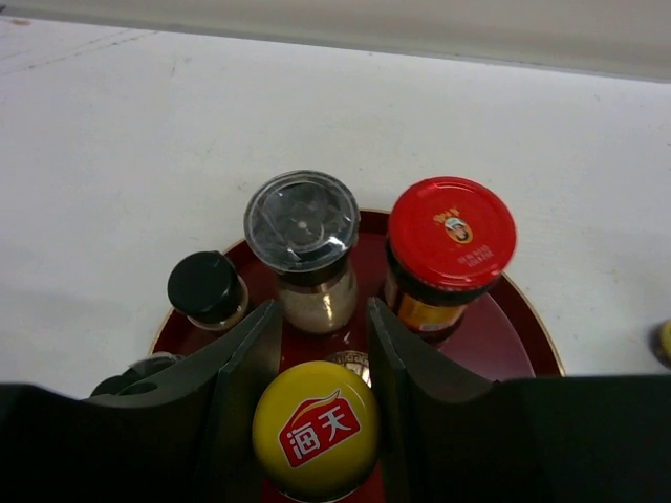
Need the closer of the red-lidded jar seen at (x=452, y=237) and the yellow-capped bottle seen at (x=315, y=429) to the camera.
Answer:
The yellow-capped bottle is nearer the lens.
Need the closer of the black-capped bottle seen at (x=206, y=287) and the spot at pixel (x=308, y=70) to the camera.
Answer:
The black-capped bottle seen at (x=206, y=287) is nearer the lens.
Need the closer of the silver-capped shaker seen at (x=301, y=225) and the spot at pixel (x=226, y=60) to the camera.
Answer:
The silver-capped shaker seen at (x=301, y=225) is nearer the lens.
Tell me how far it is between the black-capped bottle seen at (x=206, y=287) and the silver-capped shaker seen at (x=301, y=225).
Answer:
I get 6.7 centimeters.
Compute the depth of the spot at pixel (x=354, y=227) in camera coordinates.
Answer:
Around 22.1 centimeters.
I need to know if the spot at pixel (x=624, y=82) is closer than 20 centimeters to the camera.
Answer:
No.
